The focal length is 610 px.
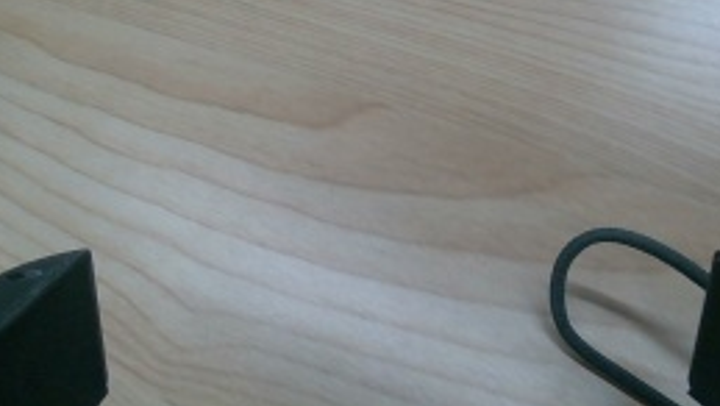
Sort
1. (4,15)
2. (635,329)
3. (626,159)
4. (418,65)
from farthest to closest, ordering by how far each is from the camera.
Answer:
(4,15)
(418,65)
(626,159)
(635,329)

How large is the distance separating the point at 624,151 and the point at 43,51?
0.165 metres

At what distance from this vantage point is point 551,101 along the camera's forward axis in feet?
0.486

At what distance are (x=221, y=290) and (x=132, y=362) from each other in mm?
24

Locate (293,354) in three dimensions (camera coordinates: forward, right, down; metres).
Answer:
(0.121, -0.014, 0.031)

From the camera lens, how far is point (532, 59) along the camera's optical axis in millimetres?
156

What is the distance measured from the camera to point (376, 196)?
140 mm

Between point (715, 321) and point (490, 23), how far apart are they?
0.343 feet

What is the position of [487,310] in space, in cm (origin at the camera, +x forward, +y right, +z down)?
(12.2, 2.6, 2.2)

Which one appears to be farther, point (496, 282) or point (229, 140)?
point (229, 140)

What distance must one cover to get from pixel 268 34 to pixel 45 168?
0.230 ft

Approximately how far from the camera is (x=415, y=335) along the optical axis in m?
0.121

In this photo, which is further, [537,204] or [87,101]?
[87,101]

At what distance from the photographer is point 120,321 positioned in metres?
0.130

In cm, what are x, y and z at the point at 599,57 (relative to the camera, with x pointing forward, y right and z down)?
(15.4, 6.0, -3.6)

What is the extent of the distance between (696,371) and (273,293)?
80 mm

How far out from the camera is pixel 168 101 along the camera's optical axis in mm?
164

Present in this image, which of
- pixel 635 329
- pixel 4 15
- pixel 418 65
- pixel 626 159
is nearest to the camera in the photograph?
pixel 635 329

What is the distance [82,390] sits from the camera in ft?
0.266

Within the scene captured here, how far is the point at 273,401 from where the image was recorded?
0.116 meters

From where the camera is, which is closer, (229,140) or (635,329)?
(635,329)

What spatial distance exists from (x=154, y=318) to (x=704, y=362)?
0.339 feet

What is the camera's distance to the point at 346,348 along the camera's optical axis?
12.1 centimetres
